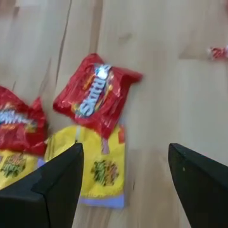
Q1. wrist camera: gripper needs up or down to point at the yellow packet at column 101, row 171?
A1. Down.

Q2. Left or right of the claw is the red packet at column 94, row 95?
A2. Left.

Q3. Is the yellow packet at column 101, row 171 located on the left relative to the gripper in this image? Reply YES or NO.
A3. YES.

Q4. Is the red packet at column 94, row 95 still farther away than 10 inches along the line the tool tip is pointing? Reply YES or NO.
A4. NO.

Q5. How far forward until the jaws are level with the yellow packet at column 101, row 171?
A5. 2.3 inches.

